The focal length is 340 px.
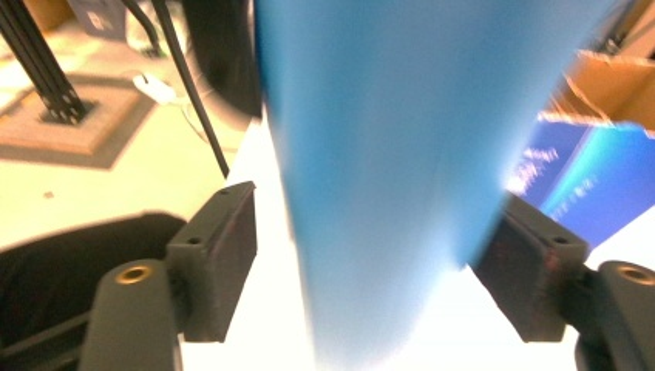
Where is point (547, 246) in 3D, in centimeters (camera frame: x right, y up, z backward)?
(4.4, -1.2, -6.7)

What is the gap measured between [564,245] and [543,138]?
0.658 ft

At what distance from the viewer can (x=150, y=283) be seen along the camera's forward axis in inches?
2.41

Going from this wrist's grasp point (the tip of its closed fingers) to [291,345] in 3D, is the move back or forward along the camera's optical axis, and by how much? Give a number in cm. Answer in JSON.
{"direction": "forward", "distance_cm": 15.4}

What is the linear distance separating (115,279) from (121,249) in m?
0.374

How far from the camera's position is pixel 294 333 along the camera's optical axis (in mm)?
273

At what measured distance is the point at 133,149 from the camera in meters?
1.269

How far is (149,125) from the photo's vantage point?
4.485 feet

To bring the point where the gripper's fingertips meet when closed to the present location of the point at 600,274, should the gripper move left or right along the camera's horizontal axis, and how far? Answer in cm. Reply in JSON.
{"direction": "right", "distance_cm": 4.1}

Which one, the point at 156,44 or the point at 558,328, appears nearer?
the point at 558,328

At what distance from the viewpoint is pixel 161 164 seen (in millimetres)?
1228

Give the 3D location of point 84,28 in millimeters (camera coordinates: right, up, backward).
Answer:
(-1294, 832, -1774)

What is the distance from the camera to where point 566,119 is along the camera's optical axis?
0.720 ft

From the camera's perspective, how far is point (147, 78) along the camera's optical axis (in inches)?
62.01

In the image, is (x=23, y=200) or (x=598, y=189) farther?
(x=23, y=200)

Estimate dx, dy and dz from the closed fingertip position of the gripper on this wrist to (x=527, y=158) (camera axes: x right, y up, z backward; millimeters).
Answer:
(140, 26, -135)

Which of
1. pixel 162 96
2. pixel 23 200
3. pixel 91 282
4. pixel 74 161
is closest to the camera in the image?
pixel 91 282

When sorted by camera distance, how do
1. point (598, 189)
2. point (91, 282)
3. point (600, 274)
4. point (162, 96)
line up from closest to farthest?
point (600, 274), point (598, 189), point (91, 282), point (162, 96)

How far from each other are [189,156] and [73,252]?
3.156 feet

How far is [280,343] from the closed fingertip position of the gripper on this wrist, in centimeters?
20.1

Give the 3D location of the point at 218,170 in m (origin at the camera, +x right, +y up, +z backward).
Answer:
(-0.400, 0.052, -1.238)

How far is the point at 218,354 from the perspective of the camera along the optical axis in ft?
0.847

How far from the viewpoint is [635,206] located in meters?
0.276

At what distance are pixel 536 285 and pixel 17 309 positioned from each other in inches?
16.93

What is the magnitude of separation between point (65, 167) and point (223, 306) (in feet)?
4.697

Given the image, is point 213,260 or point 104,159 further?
point 104,159

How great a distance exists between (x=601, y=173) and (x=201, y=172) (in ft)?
3.866
